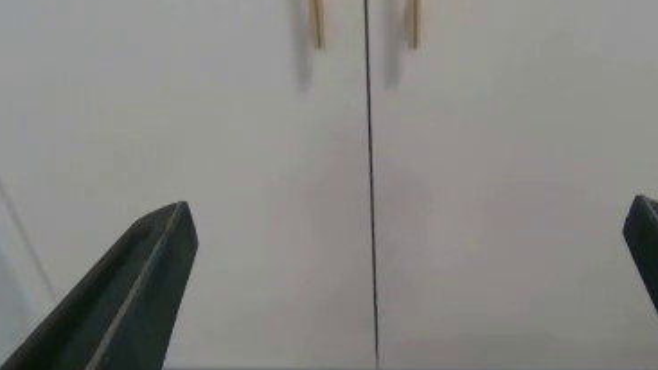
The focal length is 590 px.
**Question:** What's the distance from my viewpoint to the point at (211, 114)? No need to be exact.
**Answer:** Depth: 23 inches.

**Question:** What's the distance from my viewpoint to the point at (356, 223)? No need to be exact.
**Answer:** Depth: 25 inches.

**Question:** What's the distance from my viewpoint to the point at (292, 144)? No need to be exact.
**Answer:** Depth: 23 inches.

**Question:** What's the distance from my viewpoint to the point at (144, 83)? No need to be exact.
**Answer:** Depth: 22 inches.

